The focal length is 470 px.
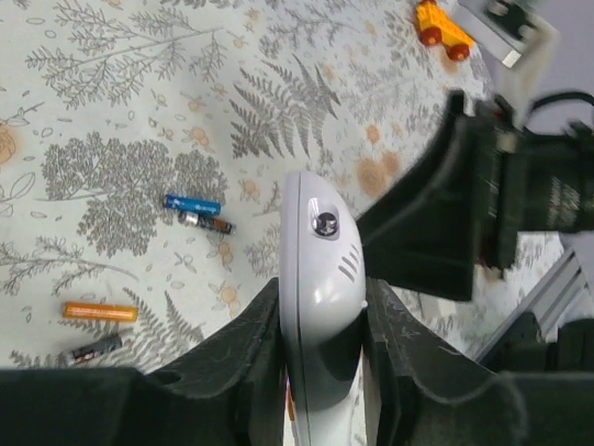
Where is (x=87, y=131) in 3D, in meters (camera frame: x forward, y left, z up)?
(0.342, 0.145, 0.064)

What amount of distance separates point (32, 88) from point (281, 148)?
7.76 inches

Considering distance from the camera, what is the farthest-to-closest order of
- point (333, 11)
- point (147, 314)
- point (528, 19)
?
1. point (333, 11)
2. point (147, 314)
3. point (528, 19)

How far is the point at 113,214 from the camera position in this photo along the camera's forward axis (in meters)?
0.337

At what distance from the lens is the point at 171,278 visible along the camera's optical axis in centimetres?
34.8

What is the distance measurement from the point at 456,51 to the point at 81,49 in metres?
0.508

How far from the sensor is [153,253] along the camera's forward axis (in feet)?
1.133

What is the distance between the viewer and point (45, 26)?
1.128 ft

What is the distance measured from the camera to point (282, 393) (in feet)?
0.371

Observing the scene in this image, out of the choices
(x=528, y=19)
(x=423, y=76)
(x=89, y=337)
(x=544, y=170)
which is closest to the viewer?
(x=528, y=19)

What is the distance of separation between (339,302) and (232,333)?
0.025 m

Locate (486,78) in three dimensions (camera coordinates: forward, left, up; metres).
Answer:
(0.725, -0.302, 0.229)

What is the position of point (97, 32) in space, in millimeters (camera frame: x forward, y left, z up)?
(366, 148, 142)

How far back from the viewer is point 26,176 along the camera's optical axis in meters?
0.312

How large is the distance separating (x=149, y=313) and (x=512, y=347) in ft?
1.381

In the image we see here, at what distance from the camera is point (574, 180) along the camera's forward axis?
23.7 cm

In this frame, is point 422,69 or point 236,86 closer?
point 236,86

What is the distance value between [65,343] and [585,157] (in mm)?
320

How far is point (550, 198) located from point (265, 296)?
18.5 centimetres

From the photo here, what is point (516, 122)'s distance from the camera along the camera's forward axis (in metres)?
0.234

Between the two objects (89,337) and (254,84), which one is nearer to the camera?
(89,337)

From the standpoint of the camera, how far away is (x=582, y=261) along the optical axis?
0.754 metres
